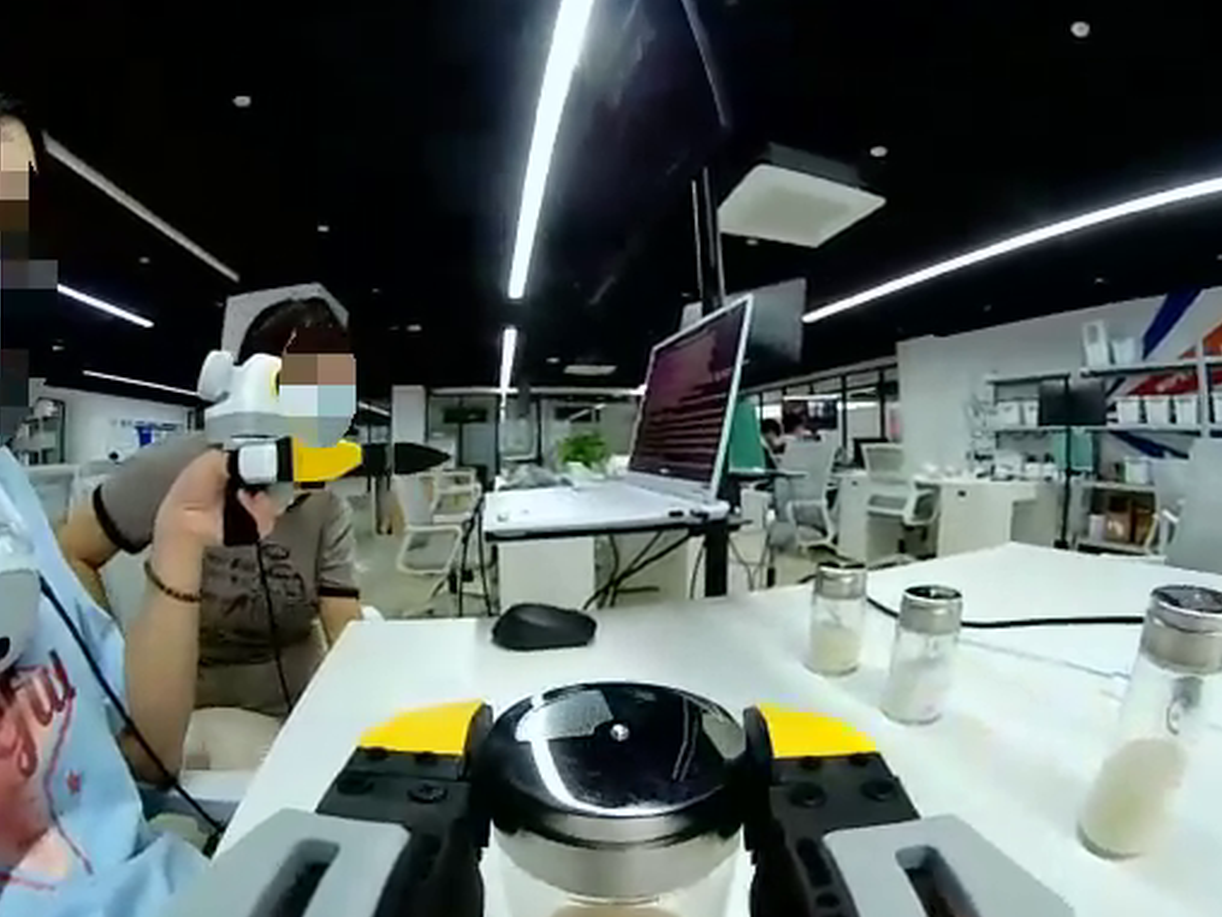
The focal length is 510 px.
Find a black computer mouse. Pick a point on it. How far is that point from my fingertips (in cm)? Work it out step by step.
Where the fingertips would meet: at (663, 686), depth ≈ 12.8 cm
Black computer mouse: at (525, 626), depth ≈ 45.6 cm
Forward = object depth − fingertip depth = 45.6 − 12.8 = 32.8 cm
Right of the fingertips ≈ -10.0 cm
Down from the fingertips ≈ 8.3 cm
Total distance = √(forward² + right² + down²) = √(32.8² + (-10.0)² + 8.3²) = 35.3 cm
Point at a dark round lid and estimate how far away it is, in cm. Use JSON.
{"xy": [607, 764], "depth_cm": 8.4}
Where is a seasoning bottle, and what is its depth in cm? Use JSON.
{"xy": [927, 631], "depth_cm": 27.1}
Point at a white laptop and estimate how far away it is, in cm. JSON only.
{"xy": [681, 434], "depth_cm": 66.1}
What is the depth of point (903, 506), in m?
3.230
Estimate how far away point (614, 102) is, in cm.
63.5
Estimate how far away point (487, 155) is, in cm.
246.3
